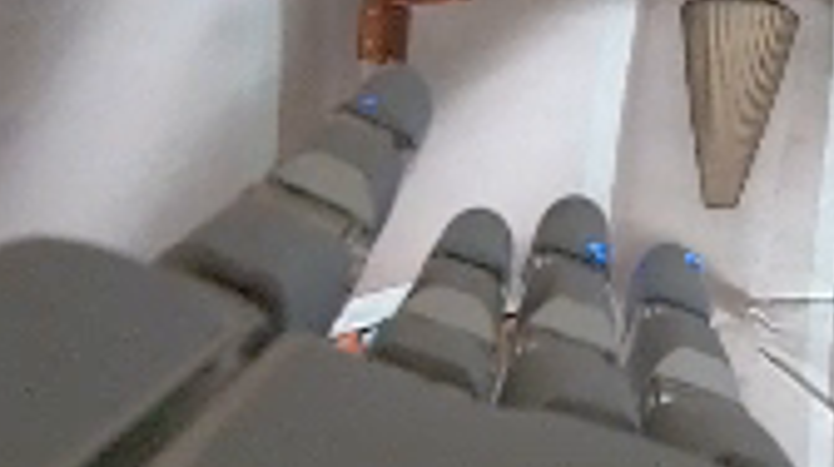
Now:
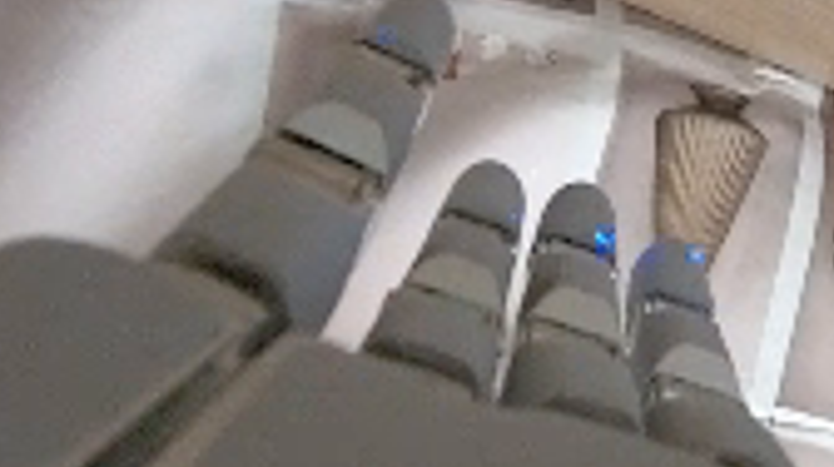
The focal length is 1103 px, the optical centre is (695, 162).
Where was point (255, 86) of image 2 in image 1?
[267, 39]
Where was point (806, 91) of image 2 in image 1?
out of view
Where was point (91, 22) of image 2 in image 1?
out of view
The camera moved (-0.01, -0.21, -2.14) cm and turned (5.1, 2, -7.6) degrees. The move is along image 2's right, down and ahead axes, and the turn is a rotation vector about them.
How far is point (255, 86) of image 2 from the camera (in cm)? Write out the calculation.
Same point in image 1: (267, 39)
Lens distortion: small, but non-square pixels can throw off triangulation
Depth by eye ≈ 59.8 cm
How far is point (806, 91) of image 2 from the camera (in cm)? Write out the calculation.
Same point in image 1: out of view, so can't triangulate
Depth by eye ≈ 72.1 cm
